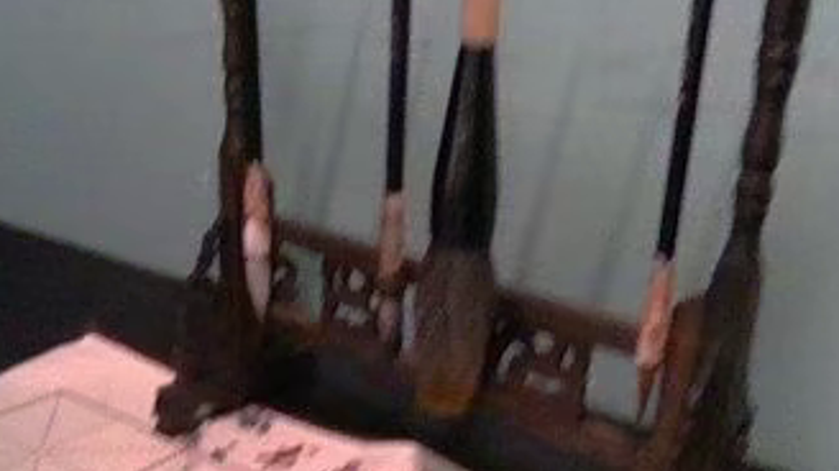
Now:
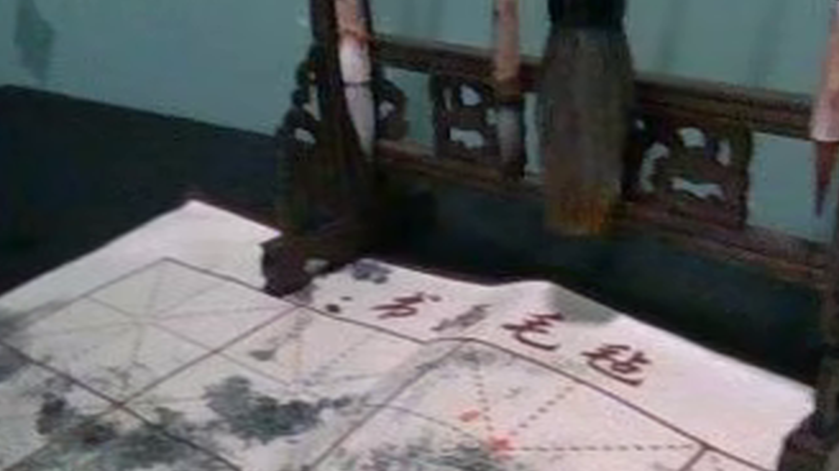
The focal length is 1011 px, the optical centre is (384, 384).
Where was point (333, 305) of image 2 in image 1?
[221, 451]
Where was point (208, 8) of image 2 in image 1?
[116, 152]
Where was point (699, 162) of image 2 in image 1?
[547, 364]
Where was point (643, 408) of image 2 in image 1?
out of view
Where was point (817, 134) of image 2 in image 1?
[639, 359]
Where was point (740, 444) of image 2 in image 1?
out of view
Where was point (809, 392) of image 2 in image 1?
out of view
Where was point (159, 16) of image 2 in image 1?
[67, 151]
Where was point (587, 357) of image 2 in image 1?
out of view
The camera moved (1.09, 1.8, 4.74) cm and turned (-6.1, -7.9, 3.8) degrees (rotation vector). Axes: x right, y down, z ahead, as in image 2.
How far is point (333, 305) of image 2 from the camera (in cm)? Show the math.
In image 1: (221, 451)
Lens distortion: small
Corrected for the turn = (221, 451) rotated by (6.1, 7.9, -3.8) degrees = (363, 349)
Shift in y = 349 - 305 = 44 px
Pixels from centre = 349 - 384 = -35 px
Depth = (focal length * move down - pixels from centre * move ahead) / shift = (1011 * 1.8 - (-35) * 4.74) / 44 = (1819.8 - (-165.9)) / 44 = 1985.7 / 44 = 45.1 cm
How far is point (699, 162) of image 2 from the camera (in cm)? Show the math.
In image 1: (547, 364)
Lens distortion: small
Corrected for the turn = (547, 364) rotated by (6.1, 7.9, -3.8) degrees = (691, 237)
Shift in y = 237 - 162 = 75 px
Pixels from centre = 237 - 384 = -147 px
Depth = (focal length * move down - pixels from centre * move ahead) / shift = (1011 * 1.8 - (-147) * 4.74) / 75 = (1819.8 - (-696.78)) / 75 = 2516.58 / 75 = 33.6 cm
